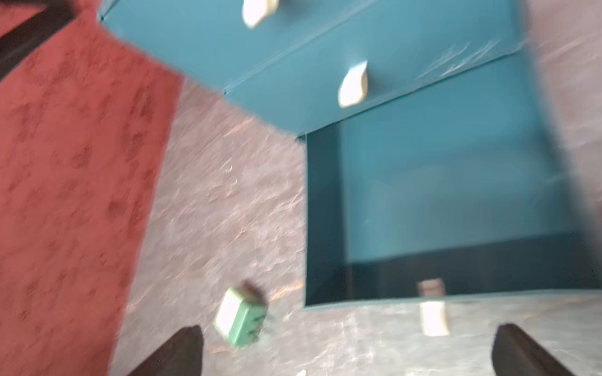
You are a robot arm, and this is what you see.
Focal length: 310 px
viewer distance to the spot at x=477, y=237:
22 cm
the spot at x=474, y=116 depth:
24 cm
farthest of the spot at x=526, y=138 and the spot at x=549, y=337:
the spot at x=526, y=138
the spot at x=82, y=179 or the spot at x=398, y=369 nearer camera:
the spot at x=398, y=369
